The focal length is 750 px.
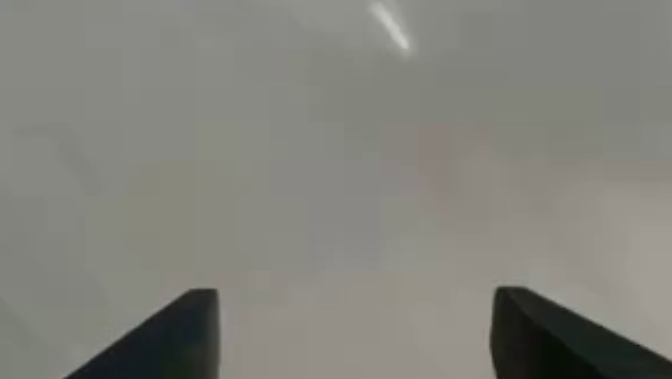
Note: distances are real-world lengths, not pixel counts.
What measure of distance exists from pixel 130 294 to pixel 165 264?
0.018 metres

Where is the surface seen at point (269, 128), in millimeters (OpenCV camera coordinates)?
(-19, -18, 216)

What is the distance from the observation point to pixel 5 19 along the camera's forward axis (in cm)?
23.6

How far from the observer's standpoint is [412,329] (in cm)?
21.4

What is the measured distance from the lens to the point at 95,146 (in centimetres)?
23.5

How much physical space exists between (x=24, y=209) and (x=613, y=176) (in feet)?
0.601

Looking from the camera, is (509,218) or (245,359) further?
(245,359)

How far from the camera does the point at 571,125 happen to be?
19.1 cm

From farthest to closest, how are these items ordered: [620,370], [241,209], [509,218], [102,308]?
[102,308] > [241,209] > [509,218] > [620,370]

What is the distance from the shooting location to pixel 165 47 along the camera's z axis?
22.1 centimetres

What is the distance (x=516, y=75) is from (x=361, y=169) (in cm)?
4.8

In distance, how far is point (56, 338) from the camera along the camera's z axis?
255 millimetres

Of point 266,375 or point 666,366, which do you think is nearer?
point 666,366

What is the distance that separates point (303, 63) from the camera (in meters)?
0.209

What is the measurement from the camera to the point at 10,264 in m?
0.255

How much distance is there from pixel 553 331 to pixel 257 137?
5.51 inches

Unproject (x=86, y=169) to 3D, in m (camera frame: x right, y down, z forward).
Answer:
(-0.080, -0.006, 0.238)

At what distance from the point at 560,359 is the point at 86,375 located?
2.06 inches

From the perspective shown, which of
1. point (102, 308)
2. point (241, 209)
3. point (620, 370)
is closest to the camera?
point (620, 370)

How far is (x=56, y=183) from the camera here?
243 millimetres

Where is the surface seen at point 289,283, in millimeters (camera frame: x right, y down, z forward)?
(-14, 28, 223)

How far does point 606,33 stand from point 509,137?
34mm

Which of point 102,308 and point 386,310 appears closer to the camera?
point 386,310
